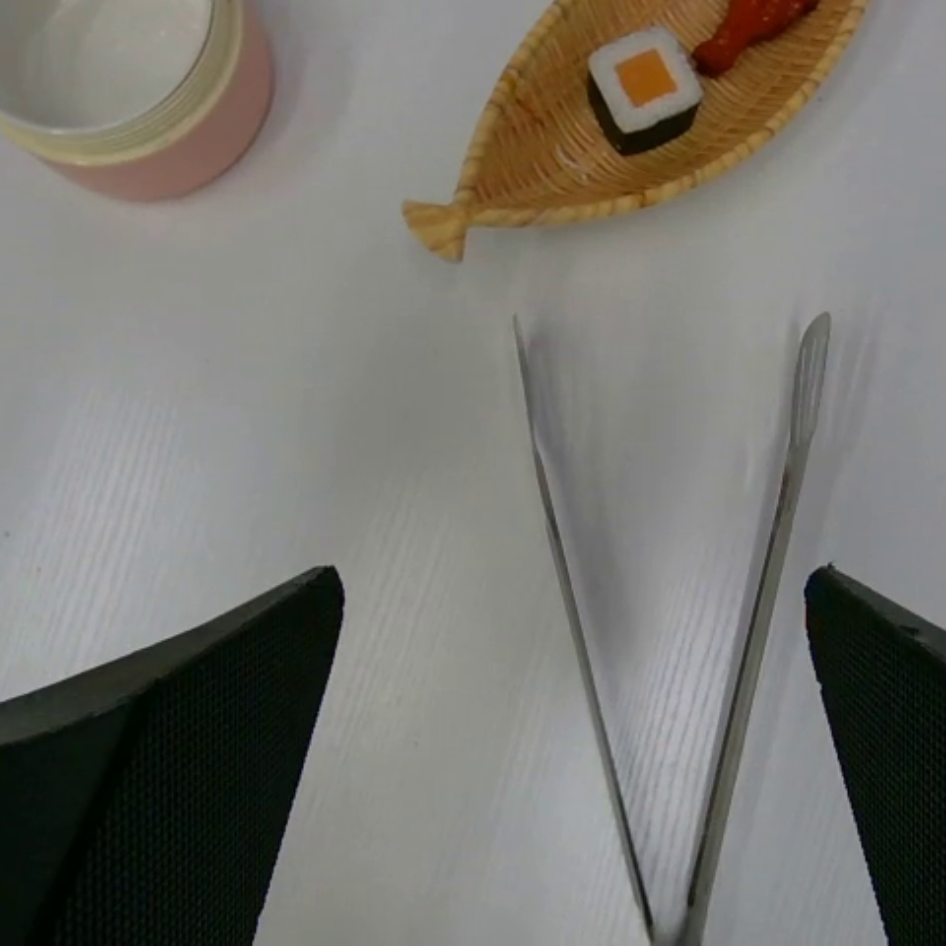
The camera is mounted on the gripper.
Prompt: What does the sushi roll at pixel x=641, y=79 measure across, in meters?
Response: roughly 0.044 m

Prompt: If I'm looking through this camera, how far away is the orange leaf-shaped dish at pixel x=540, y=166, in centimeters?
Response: roughly 33.1 cm

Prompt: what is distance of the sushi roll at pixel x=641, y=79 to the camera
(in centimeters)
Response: roughly 32.3 cm

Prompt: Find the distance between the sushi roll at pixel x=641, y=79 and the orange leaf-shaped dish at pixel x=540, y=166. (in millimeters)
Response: roughly 55 mm

